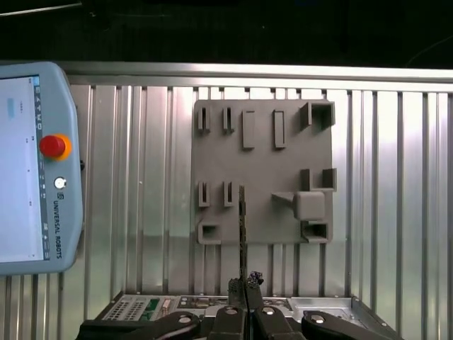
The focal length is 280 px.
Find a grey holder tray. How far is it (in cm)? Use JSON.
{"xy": [269, 163], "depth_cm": 42.1}
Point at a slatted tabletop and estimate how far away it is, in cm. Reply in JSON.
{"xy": [396, 178], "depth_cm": 43.0}
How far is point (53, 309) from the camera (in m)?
0.422
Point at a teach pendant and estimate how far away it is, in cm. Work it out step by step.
Pixel: (31, 171)
Endpoints: (41, 62), (41, 273)
Apparent size = 273 − 62 = 211 px
True size ≈ 29.3 cm
Distance from the camera = focal length × true size ÷ apparent size = 280 × 29.3 ÷ 211 = 38.9 cm
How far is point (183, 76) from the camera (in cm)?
43.7
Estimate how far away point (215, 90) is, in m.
0.430
